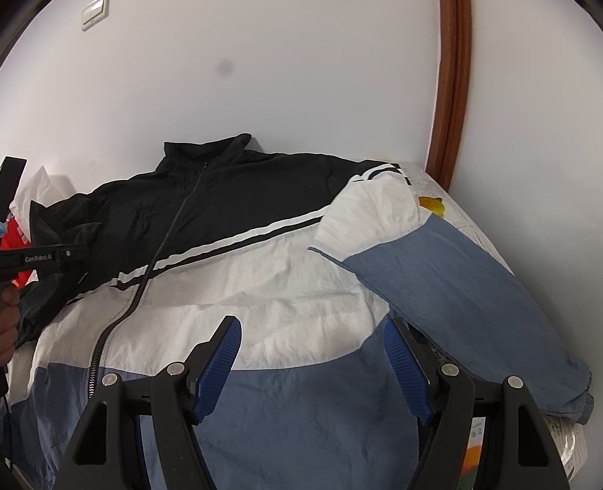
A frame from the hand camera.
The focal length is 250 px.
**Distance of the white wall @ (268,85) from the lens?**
17.9 inches

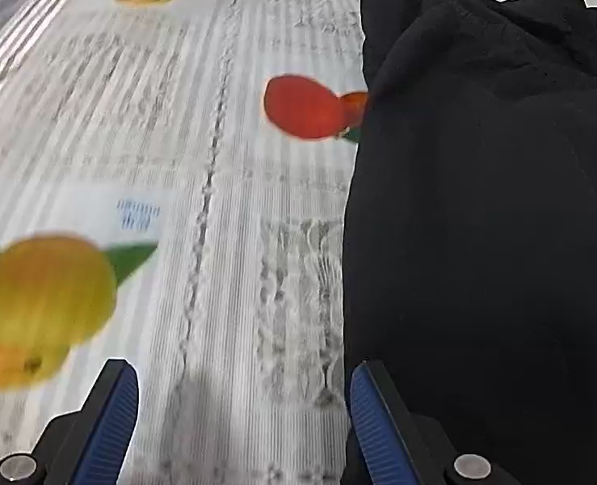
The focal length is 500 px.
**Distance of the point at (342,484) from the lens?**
5.4 inches

